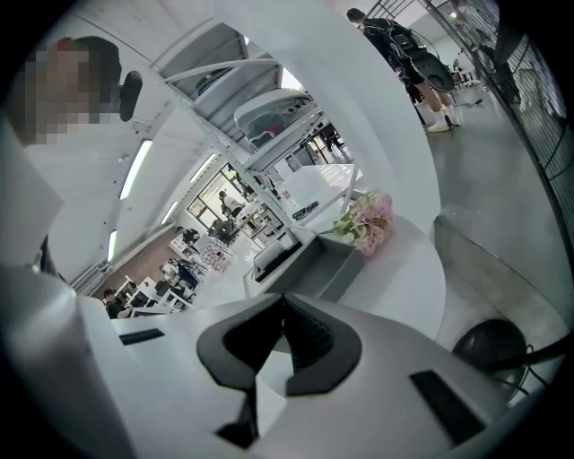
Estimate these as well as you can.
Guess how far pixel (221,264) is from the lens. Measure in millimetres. 3275
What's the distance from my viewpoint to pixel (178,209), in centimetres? 404.6
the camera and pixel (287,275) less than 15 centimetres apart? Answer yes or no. no
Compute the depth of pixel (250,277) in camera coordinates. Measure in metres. 0.395
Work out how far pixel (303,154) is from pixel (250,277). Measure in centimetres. 402.6
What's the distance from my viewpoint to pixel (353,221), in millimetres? 274
